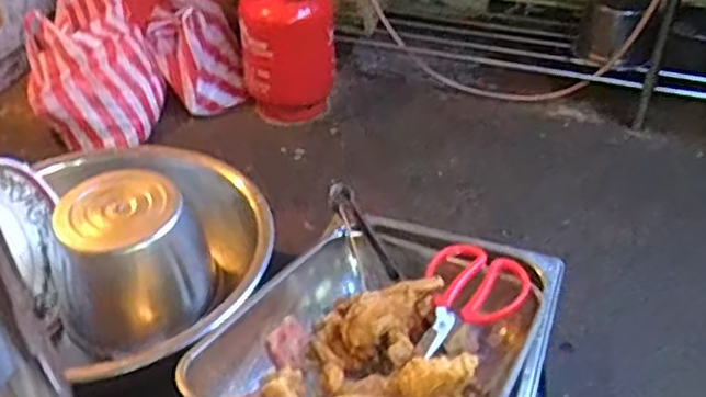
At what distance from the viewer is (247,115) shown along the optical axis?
232.4 centimetres

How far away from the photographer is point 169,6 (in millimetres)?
2386

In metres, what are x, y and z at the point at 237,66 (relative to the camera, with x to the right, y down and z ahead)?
(-0.370, -0.422, 2.406)

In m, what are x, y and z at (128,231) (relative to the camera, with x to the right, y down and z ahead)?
(-0.237, 0.035, 0.796)

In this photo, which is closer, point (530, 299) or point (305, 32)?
point (530, 299)

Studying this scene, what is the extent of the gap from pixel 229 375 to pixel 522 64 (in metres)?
2.110

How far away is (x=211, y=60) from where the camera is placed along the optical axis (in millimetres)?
2347

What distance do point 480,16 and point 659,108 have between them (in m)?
0.718

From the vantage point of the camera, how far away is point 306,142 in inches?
91.06

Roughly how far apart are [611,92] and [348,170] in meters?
0.869

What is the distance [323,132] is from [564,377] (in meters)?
1.021

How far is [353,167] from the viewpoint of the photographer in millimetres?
2270

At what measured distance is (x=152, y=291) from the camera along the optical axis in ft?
2.635

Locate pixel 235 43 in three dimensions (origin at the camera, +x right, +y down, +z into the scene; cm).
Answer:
(-38.0, -50.0, 242.7)

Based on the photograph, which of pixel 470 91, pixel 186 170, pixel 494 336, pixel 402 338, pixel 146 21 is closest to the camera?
pixel 402 338

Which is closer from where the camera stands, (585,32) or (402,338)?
(402,338)

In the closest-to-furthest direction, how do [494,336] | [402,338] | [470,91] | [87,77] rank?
[402,338] < [494,336] < [87,77] < [470,91]

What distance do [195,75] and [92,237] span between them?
159.1 centimetres

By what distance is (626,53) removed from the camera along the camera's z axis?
7.437 ft

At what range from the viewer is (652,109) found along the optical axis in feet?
7.730

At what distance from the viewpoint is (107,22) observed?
222.3cm

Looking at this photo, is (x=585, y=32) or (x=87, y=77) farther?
(x=585, y=32)

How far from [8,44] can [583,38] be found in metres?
1.858
